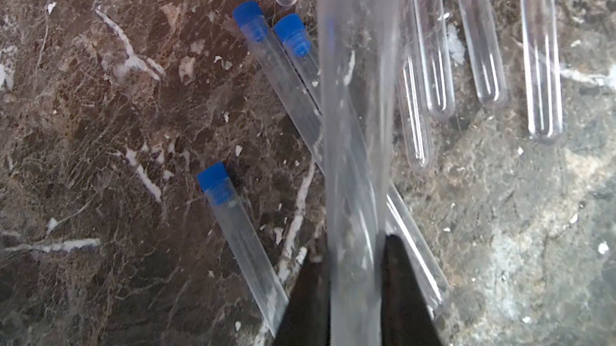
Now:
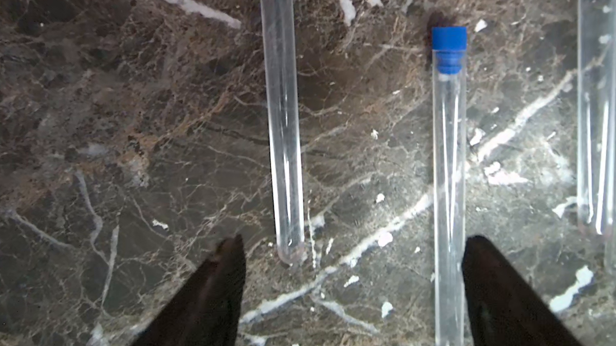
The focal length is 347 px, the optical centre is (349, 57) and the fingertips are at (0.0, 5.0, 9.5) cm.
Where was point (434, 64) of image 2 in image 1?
[212, 200]
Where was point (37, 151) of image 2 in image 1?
out of view
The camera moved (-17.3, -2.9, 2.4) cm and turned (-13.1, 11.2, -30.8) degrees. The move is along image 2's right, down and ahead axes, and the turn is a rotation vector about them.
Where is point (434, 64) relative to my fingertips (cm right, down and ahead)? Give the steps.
Same point in image 1: (212, 200)
Lens distortion: small
With the camera's turn undone = (212, 200) rotated by (13.1, -11.2, 30.8) degrees = (97, 15)
Parallax in x = 97 − 434 = -337 px
Pixels from centre = 97 − 349 = -252 px
Depth = (focal length × move right − pixels from centre × move ahead) ÷ parallax = (347 × (-17.3) − (-252) × 2.4) ÷ (-337) = (-6003.1 − (-604.8)) ÷ (-337) = -5398.3 ÷ (-337) = 16.0 cm
Right of the camera = (x − centre x) × depth ÷ focal length = (434 − 349) × 16.0 ÷ 347 = 3.9 cm
Down from the camera = (y − centre y) × depth ÷ focal length = (64 − 57) × 16.0 ÷ 347 = 0.3 cm
From the fingertips = (right, down, depth) − fingertips = (3.9, 0.3, 16.0) − (0.0, 5.0, 9.5) = (3.9, -4.7, 6.5) cm
Between the fingers? no
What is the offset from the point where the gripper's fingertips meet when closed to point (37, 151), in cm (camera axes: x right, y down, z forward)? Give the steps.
Same point in image 1: out of view, so can't triangulate
Depth by eye ≈ 18.4 cm
Right of the camera ≈ -16.6 cm
Down from the camera ≈ 4.7 cm
From the fingertips = (right, down, depth) − fingertips = (-16.6, 4.7, 18.4) − (0.0, 5.0, 9.5) = (-16.6, -0.3, 8.9) cm
Between the fingers? no
